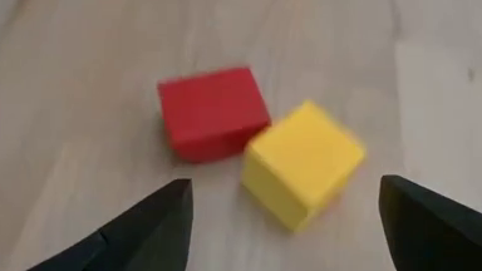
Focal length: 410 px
Edge to edge, the red block at (x=215, y=116) spans 1.5 inches.
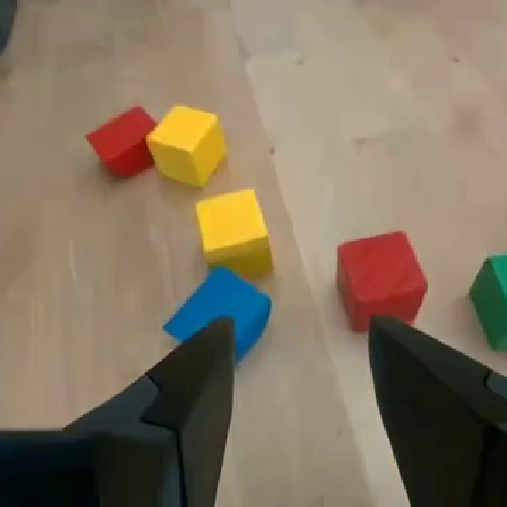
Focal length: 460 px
Edge to edge, the yellow cube at (x=186, y=141) spans 1.5 inches.
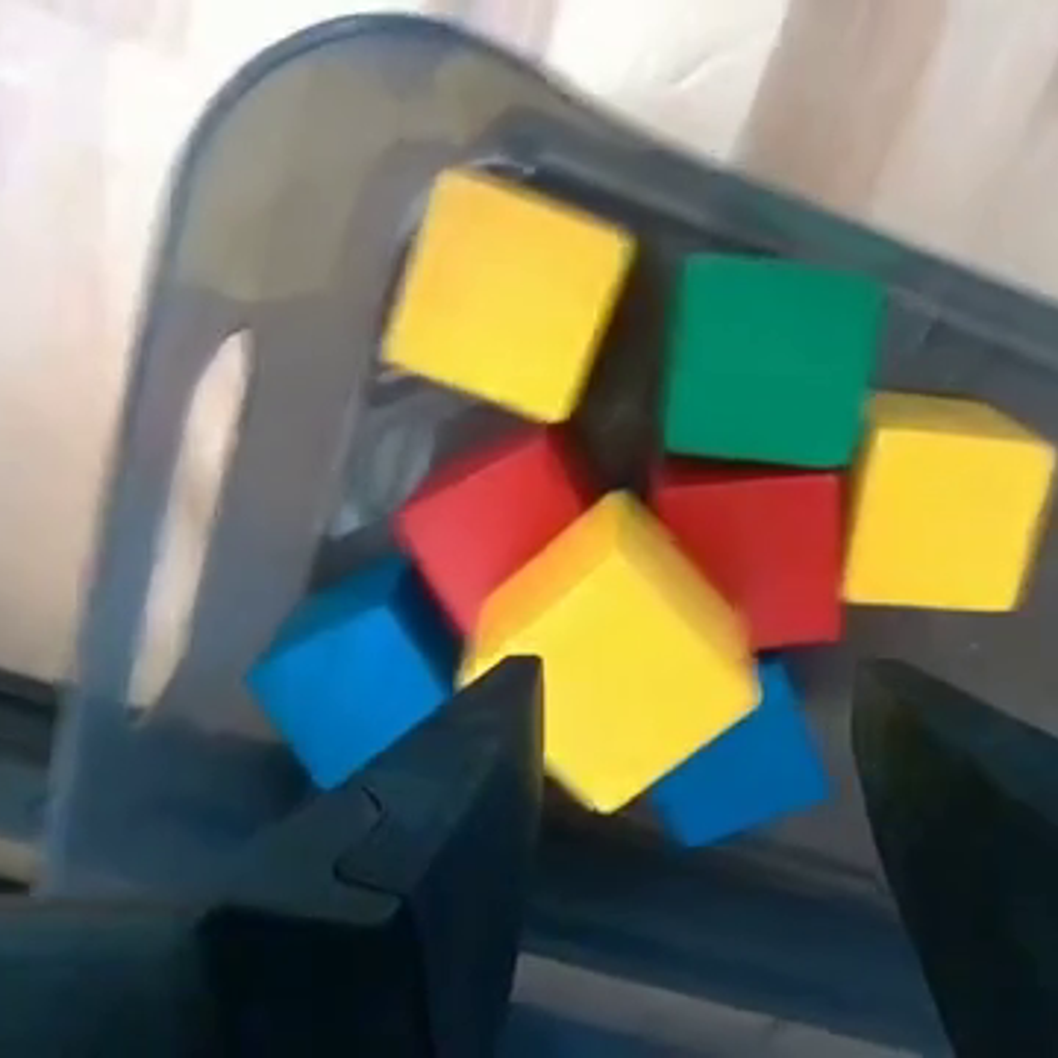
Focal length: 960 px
Edge to edge, the yellow block at (x=518, y=263) spans 1.2 inches.
